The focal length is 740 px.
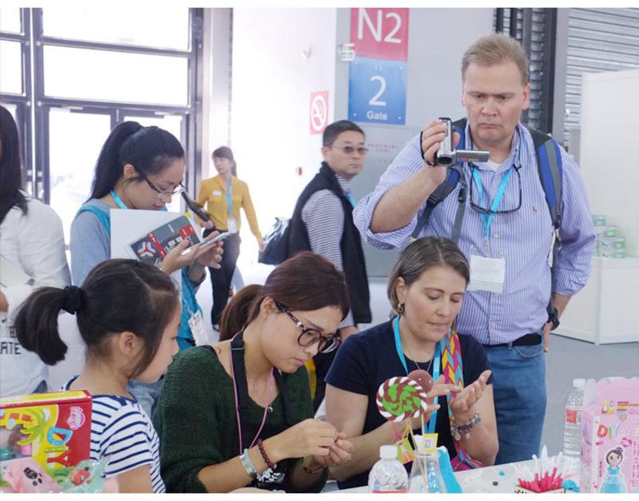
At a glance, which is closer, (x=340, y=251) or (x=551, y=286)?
(x=551, y=286)

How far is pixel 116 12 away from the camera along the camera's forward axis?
10195 mm

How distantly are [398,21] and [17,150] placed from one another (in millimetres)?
7192

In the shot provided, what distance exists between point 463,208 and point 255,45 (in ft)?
28.1

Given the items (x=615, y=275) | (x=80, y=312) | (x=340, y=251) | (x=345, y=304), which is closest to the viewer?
(x=80, y=312)

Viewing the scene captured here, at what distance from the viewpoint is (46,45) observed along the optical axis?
9812mm

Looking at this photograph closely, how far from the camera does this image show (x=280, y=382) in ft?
6.26

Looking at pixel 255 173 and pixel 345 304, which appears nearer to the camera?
pixel 345 304

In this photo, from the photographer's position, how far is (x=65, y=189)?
1045 centimetres

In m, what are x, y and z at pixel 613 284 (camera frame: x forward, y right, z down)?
(6.36, 2.53, 0.30)

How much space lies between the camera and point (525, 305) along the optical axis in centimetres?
215

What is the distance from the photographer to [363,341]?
6.80 feet

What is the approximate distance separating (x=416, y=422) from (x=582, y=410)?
1.56ft

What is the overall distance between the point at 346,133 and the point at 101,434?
2386mm

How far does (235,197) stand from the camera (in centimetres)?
679

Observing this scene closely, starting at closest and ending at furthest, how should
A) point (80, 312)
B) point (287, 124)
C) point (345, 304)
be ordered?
point (80, 312) → point (345, 304) → point (287, 124)

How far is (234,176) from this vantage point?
6.85m

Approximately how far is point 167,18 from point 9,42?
217 cm

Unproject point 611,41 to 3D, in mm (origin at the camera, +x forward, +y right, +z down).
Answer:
(10078, 3980, -2842)

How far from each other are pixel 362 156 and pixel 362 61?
5.01 m

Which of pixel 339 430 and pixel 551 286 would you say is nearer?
pixel 339 430

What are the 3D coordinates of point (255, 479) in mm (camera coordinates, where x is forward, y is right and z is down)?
(1755, -153, 542)

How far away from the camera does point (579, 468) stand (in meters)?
1.68
